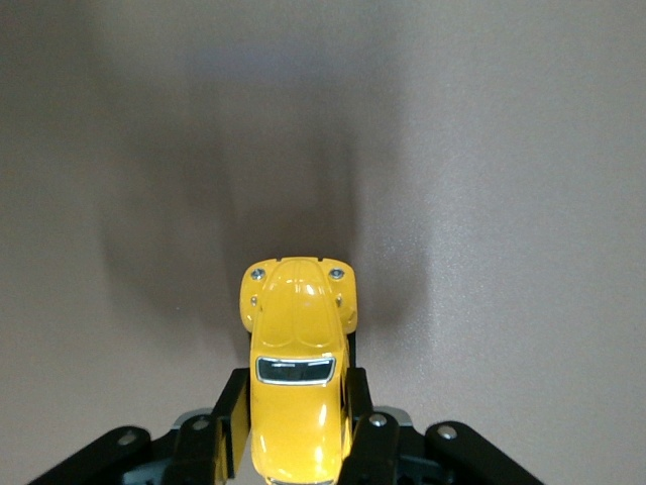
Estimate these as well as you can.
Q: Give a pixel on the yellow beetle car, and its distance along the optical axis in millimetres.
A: (x=300, y=384), 127 millimetres
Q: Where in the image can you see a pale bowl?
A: I don't see any pale bowl in this image.
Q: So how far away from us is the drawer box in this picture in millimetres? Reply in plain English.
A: I'd need a view that shows the drawer box, and this one doesn't.
